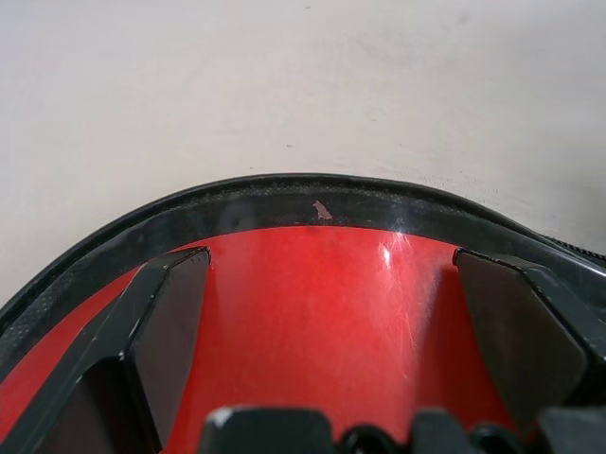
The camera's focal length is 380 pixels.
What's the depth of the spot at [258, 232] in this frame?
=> 4.6 inches
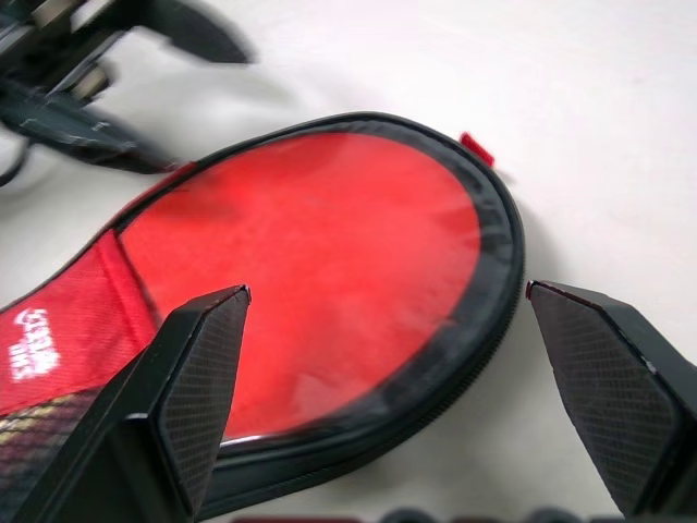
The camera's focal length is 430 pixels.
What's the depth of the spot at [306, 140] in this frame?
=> 8.1 inches
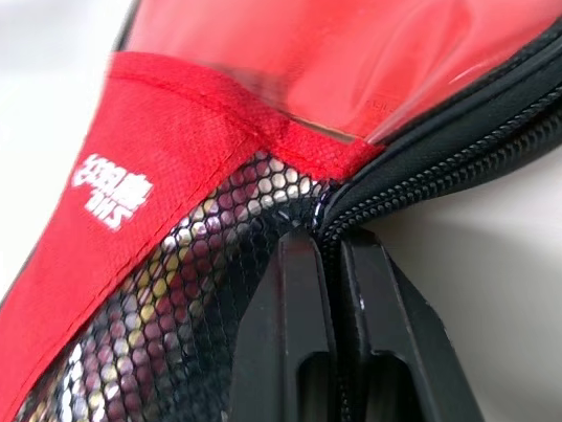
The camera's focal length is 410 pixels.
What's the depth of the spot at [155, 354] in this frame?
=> 4.0 inches
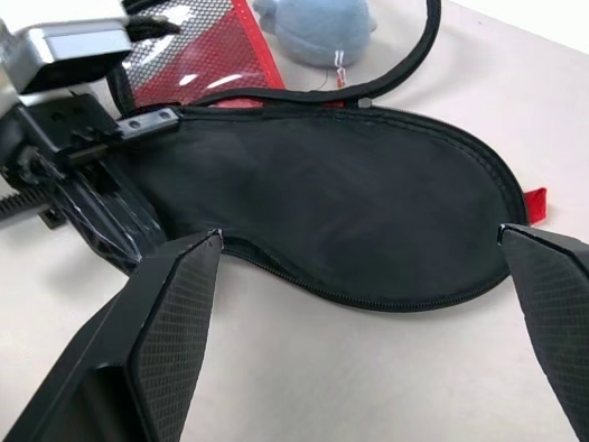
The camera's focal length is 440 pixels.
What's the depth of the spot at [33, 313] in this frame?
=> 9.4 inches
